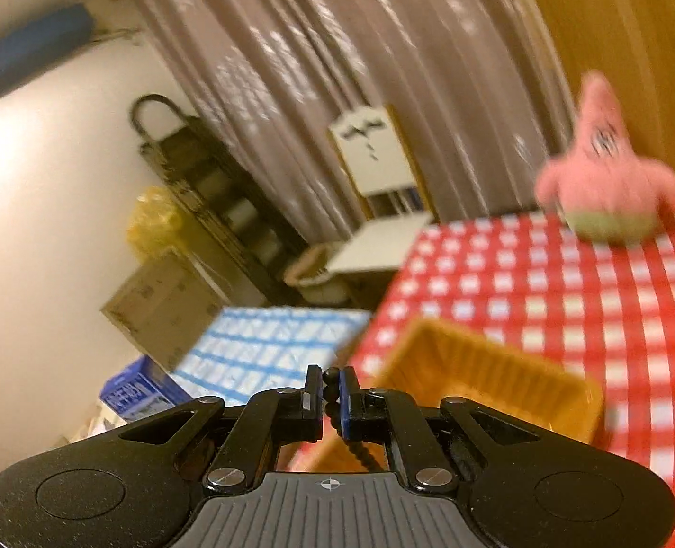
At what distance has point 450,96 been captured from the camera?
4.148ft

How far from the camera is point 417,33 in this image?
1.137 m

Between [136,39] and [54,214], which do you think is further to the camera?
[136,39]

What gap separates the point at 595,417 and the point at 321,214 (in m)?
1.942

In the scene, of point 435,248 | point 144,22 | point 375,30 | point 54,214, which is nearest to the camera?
point 435,248

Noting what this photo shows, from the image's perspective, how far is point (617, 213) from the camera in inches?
14.21

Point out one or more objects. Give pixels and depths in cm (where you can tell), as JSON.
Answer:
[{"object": "tray", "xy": [473, 365], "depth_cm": 33.3}, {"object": "long dark bead necklace", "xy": [330, 391]}]

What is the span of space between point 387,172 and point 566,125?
812 millimetres

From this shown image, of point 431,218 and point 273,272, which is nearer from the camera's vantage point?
point 431,218

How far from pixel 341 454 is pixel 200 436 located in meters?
0.264

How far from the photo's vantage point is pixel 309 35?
130.6 centimetres

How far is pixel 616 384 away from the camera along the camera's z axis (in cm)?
28.1

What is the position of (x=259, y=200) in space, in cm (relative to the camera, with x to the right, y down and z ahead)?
(-50.3, -48.2, 224.1)

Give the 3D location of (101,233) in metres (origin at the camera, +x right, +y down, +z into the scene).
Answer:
(-1.293, -0.239, 1.627)

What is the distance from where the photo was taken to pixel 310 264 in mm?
2117

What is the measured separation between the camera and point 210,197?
2.036 metres

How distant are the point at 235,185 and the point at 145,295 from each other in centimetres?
106.1

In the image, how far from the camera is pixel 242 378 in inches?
44.61
